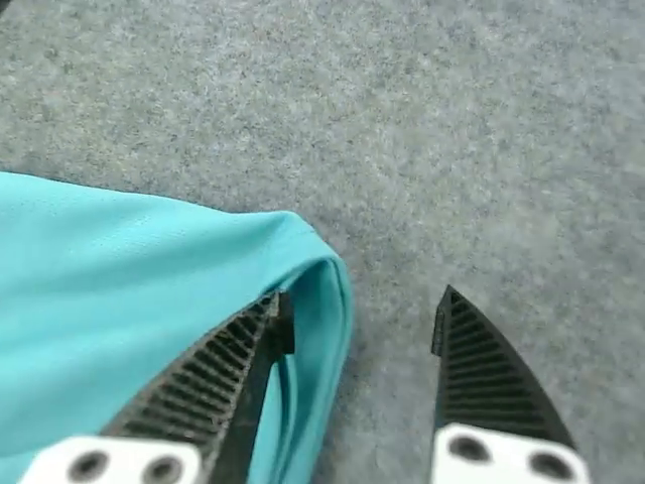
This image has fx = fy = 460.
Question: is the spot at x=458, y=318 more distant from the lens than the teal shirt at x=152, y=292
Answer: No.

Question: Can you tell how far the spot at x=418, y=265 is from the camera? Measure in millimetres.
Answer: I'd say 184 mm.

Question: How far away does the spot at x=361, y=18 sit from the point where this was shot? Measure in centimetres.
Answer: Roughly 20.1 cm from the viewpoint.

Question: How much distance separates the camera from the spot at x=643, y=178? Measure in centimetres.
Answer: Close to 18.8 cm.

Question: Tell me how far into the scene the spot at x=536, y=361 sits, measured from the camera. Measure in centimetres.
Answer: 17.8 cm from the camera.

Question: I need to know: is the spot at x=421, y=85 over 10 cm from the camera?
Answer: Yes.

